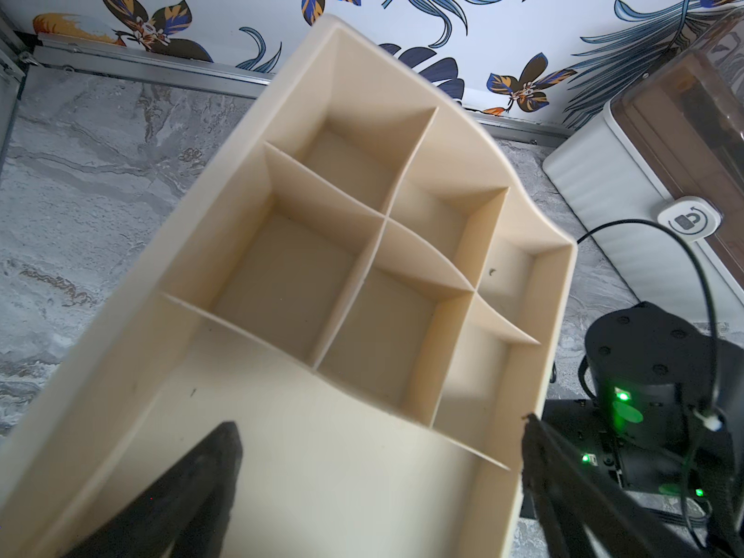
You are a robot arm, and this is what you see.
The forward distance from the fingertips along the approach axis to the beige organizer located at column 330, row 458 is 2.3 cm.
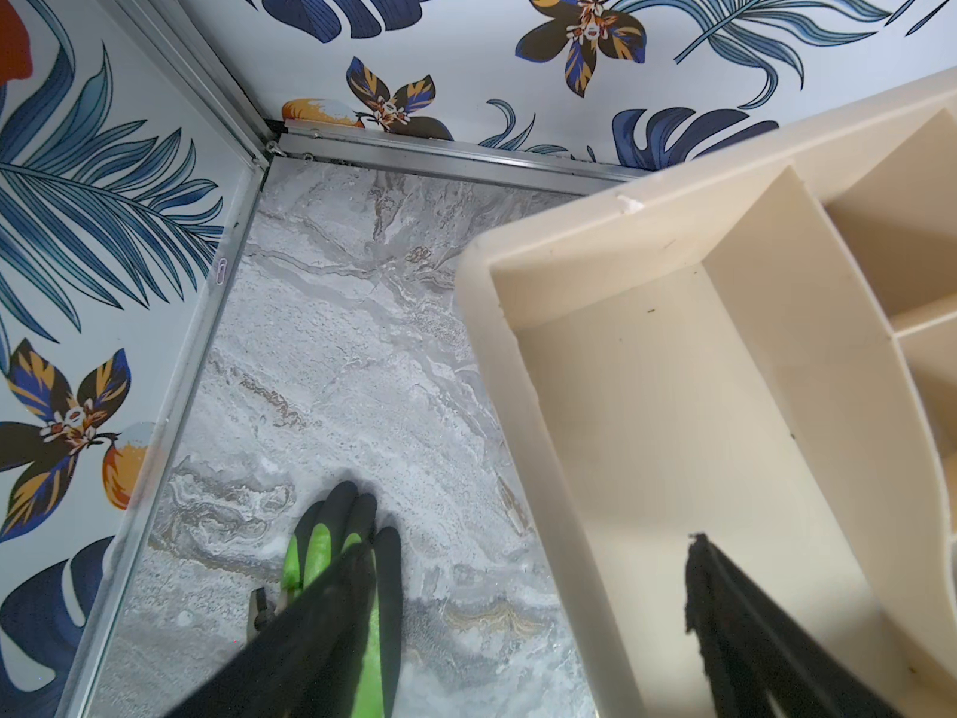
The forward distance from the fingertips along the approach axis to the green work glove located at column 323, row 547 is 14.5 cm.
